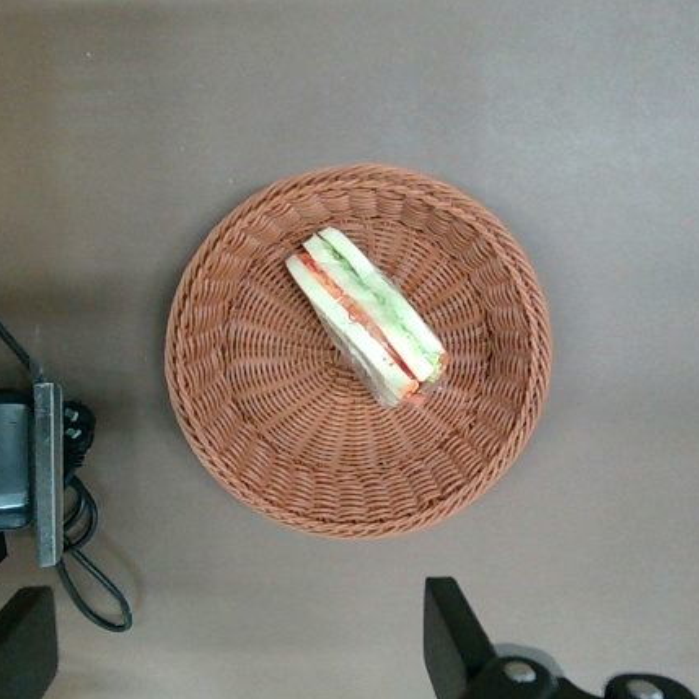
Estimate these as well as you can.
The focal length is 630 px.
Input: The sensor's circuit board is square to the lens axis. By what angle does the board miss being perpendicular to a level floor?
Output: 76°
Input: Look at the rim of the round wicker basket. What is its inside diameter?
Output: 27.2 centimetres
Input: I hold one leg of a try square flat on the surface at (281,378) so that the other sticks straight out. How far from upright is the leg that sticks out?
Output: 3°
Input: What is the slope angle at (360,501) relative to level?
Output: 54°
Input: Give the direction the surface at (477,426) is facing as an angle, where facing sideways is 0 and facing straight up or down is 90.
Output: 36°
